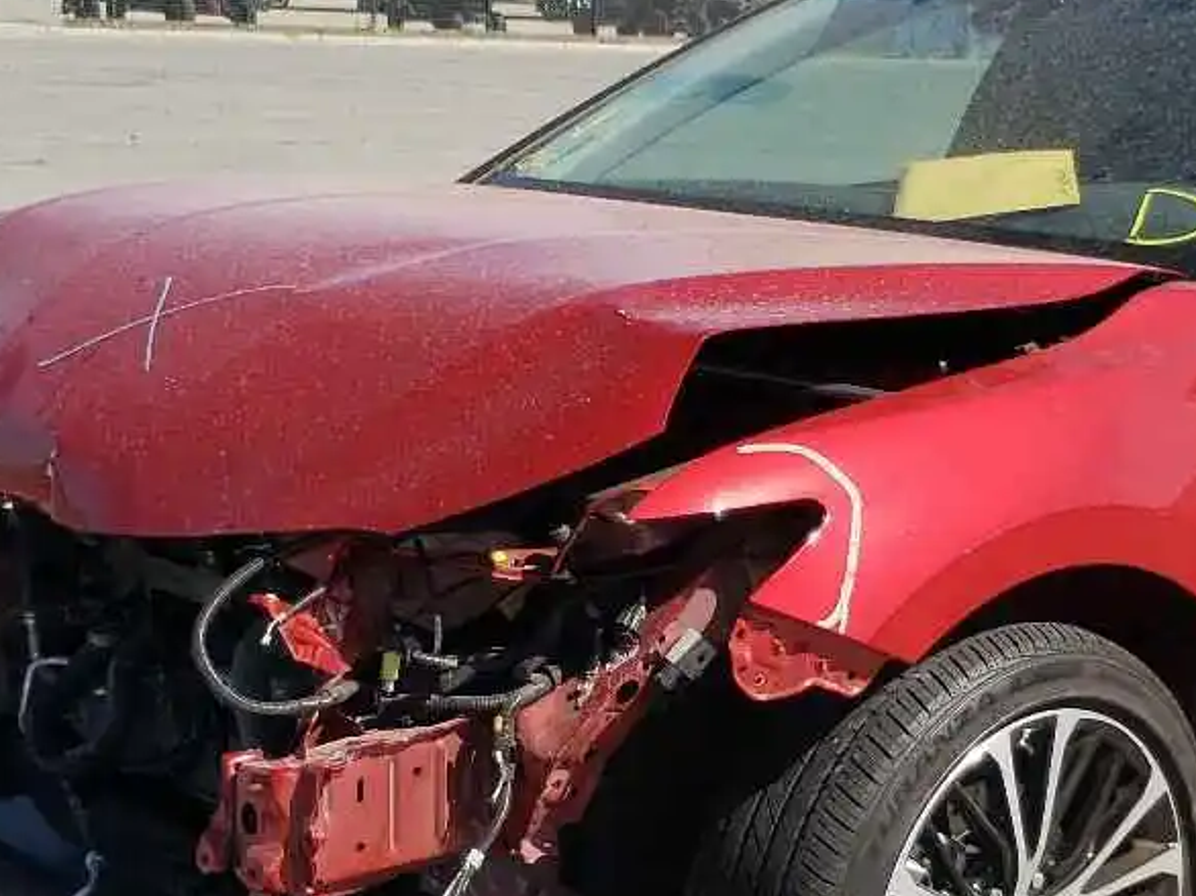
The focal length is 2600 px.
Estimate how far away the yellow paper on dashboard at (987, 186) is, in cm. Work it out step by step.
Endpoints: (894, 195), (1079, 178)
Actual size ≈ 27.4 cm
Size in the image = √((1079 - 894)² + (195 - 178)²) = 186 px
Distance = focal length · actual size / size in the image = 2600 · 27.4 / 186 = 383.0 cm
